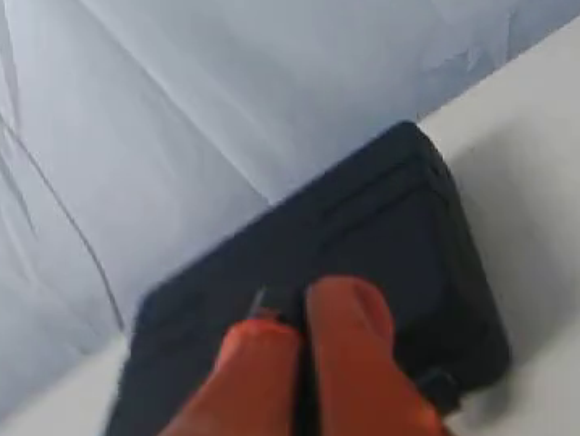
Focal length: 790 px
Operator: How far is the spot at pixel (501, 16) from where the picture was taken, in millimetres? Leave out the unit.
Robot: 701
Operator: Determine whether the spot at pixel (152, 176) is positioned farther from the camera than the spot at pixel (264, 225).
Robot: Yes.
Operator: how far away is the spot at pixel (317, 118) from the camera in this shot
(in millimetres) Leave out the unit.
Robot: 766
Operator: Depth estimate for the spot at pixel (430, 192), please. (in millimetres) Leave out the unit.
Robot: 490
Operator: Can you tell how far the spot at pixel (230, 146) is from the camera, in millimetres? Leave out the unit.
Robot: 789
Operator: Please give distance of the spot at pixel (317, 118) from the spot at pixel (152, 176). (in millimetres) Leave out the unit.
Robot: 181
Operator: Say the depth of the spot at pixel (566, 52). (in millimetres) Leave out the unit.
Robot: 618
